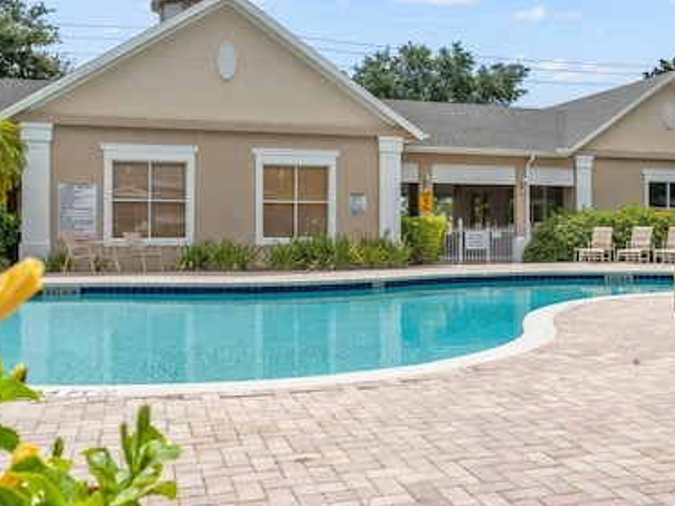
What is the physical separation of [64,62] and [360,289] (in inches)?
1072

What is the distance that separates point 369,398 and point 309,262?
12.9 meters

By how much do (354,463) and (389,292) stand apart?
11740 millimetres

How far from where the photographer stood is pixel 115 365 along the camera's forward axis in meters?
9.29

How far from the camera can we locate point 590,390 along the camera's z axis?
642cm

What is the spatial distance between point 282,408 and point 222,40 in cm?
1479

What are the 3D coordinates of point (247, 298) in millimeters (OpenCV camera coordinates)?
(-1695, 856, 15366)

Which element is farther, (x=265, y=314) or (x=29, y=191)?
(x=29, y=191)

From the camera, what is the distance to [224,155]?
19320 millimetres

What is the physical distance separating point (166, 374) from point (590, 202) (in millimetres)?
17221

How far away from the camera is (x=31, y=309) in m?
14.1

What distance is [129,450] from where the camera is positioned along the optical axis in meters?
1.15

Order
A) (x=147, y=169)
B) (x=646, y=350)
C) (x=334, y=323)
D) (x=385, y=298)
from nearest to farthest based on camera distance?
(x=646, y=350) < (x=334, y=323) < (x=385, y=298) < (x=147, y=169)

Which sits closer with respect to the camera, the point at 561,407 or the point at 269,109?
the point at 561,407

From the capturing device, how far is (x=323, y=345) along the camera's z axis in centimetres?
1055

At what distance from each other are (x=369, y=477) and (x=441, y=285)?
13169 mm

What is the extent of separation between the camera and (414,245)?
20855mm

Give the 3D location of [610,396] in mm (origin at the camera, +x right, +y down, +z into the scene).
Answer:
(2185, 1149, 6213)

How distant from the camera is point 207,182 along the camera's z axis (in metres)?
19.2

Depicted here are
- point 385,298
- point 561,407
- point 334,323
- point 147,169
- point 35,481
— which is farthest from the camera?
point 147,169

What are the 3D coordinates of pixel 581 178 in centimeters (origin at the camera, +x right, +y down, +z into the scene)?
(726, -221, 2289)

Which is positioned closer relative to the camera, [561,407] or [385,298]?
[561,407]

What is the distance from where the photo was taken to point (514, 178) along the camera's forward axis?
2256 cm
